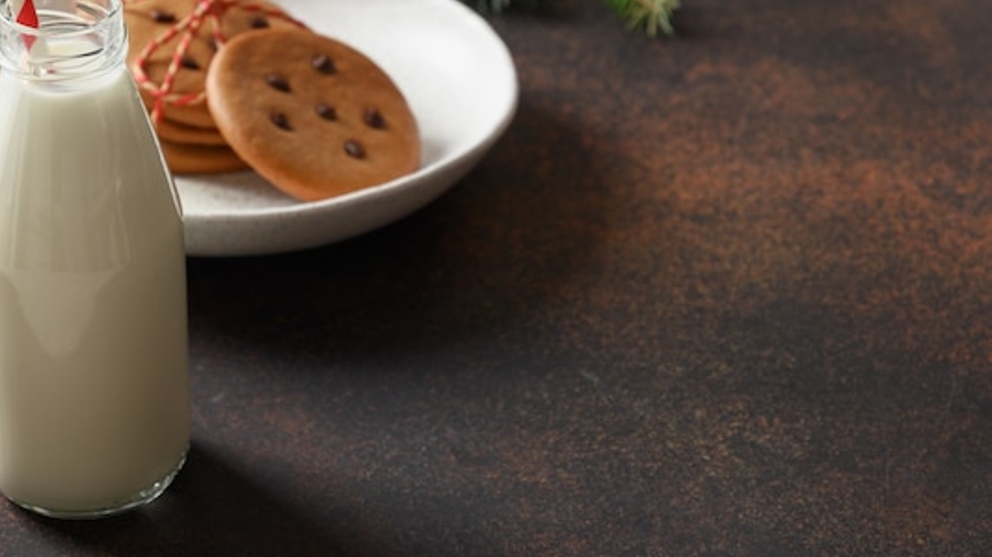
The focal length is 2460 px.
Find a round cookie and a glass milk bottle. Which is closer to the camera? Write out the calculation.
Round cookie: at (311, 112), depth ≈ 81.8 cm
Glass milk bottle: at (73, 271), depth ≈ 64.8 cm
Compare the depths: 64.8 < 81.8
Closer to the camera: glass milk bottle
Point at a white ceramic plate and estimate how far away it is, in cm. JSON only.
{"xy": [343, 12], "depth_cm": 93.4}
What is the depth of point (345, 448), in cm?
72.2
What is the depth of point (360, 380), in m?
0.749
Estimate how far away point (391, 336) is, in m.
0.769
